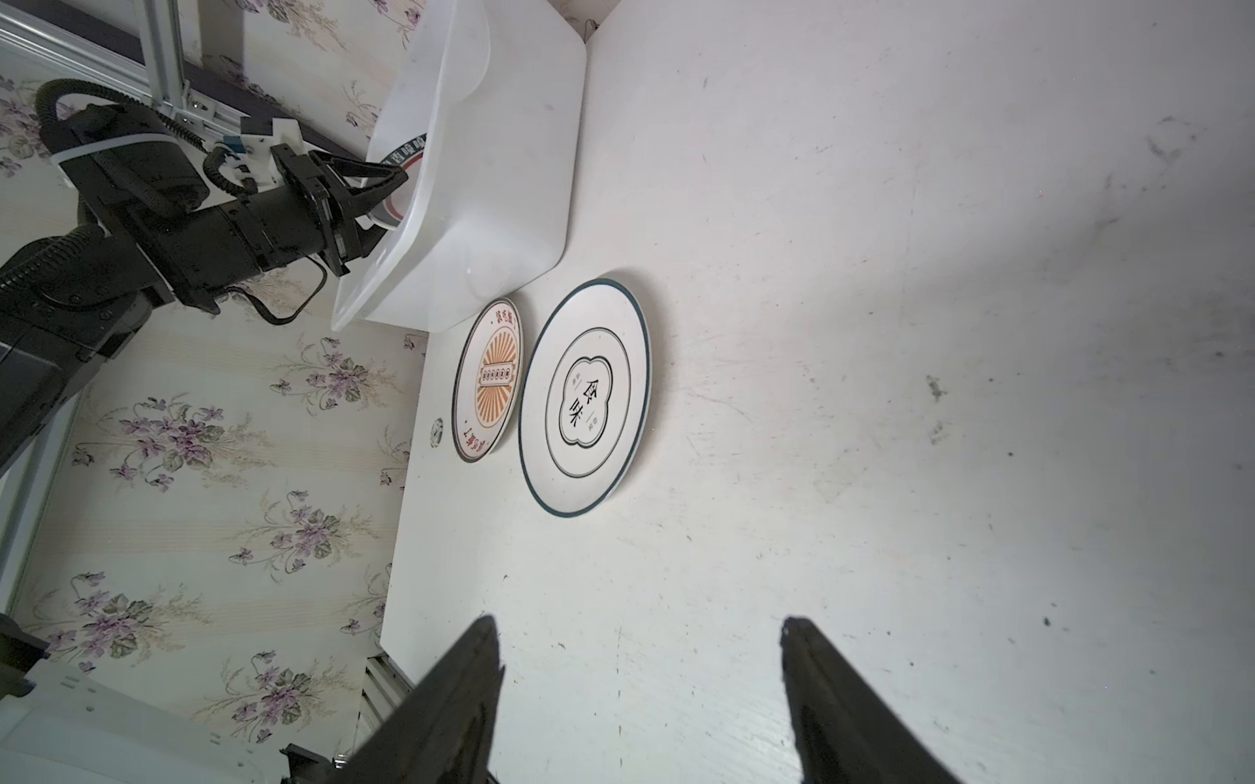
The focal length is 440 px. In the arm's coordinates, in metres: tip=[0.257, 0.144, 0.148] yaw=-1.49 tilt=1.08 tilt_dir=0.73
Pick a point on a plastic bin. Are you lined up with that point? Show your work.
Plastic bin: pixel (490, 83)
Going straight down, the gripper lands at: (883, 590)
Error right in the image: about -0.217 m
Error up in the image: about 0.373 m
Image right, in the arm's axes = (cos(yaw), sin(yaw)) = (cos(-1.49), sin(-1.49)) = (0.081, -0.997)
Image up, in the arm's axes = (-sin(yaw), cos(yaw)) = (0.997, 0.081)
Move = error right * image right + error up * image up = -0.217 * (0.081, -0.997) + 0.373 * (0.997, 0.081) = (0.354, 0.247) m
Target = tip + move = (0.257, 0.144) + (0.354, 0.247) = (0.611, 0.391) m
Distance to move = sqrt(0.354^2 + 0.247^2) = 0.432 m
Lined up (within 0.02 m)? 0.432 >= 0.02, so no
